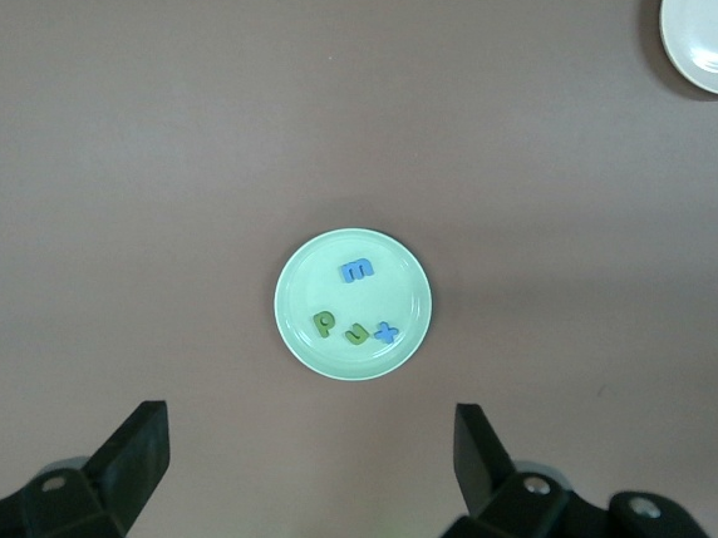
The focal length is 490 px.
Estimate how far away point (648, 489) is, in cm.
68.1
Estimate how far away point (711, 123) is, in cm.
61.2
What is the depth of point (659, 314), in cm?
64.7
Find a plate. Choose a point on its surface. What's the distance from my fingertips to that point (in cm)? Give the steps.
Where the fingertips would meet: at (311, 431), depth ≈ 16.4 cm
Plate: at (353, 301), depth ≈ 64.2 cm
Forward = object depth - fingertip depth = 64.2 - 16.4 = 47.8 cm
Right of the fingertips ≈ 2.6 cm
Down from the fingertips ≈ 0.9 cm
Straight-line distance = √(forward² + right² + down²) = √(47.8² + 2.6² + 0.9²) = 47.9 cm
